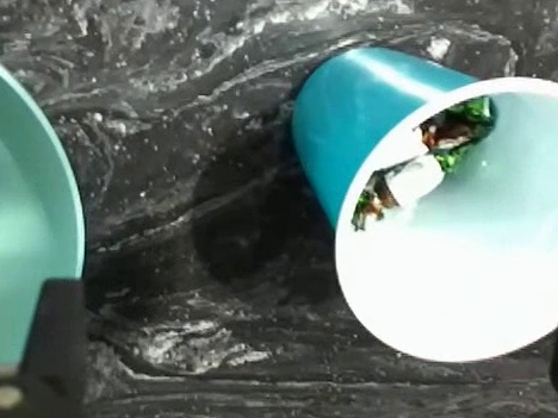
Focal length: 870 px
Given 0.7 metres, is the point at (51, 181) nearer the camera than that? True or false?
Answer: True.
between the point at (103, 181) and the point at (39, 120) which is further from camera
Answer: Between the point at (39, 120) and the point at (103, 181), the one that lies farther from the camera is the point at (103, 181).
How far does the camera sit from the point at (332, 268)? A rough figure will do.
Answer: Relative to the camera, the point at (332, 268) sits at a depth of 0.41 metres.
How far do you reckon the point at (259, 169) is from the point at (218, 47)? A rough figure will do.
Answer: The 3D distance between the point at (259, 169) and the point at (218, 47) comes to 0.06 metres.
